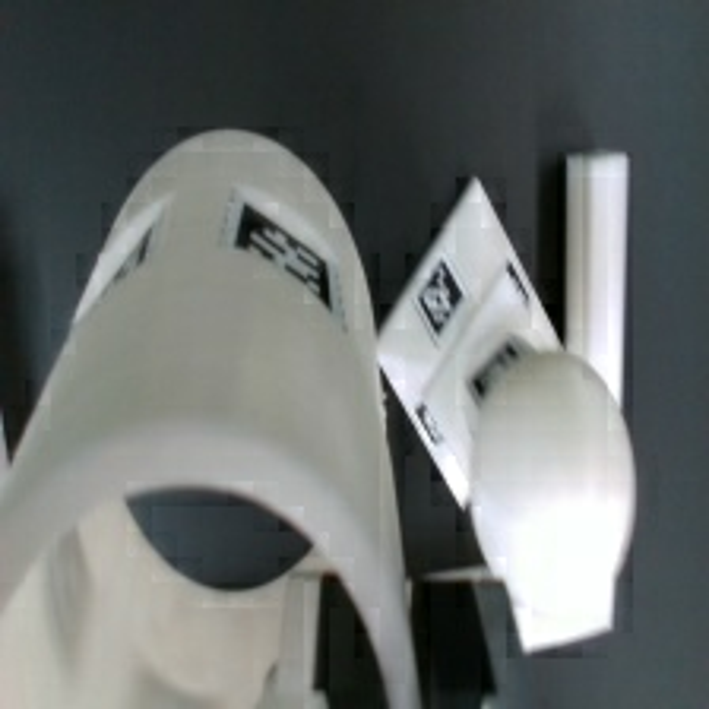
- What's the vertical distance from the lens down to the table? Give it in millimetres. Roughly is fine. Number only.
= 304
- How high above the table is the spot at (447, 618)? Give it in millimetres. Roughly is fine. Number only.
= 220
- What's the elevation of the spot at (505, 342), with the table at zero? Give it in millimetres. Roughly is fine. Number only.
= 73
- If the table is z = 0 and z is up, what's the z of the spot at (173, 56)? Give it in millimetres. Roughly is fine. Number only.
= 0
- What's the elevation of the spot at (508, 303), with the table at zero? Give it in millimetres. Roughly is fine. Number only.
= 65
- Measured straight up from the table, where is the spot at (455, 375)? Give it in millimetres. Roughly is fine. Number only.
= 66
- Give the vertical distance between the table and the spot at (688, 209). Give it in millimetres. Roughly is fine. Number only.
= 0
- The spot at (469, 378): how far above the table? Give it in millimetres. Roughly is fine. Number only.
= 72
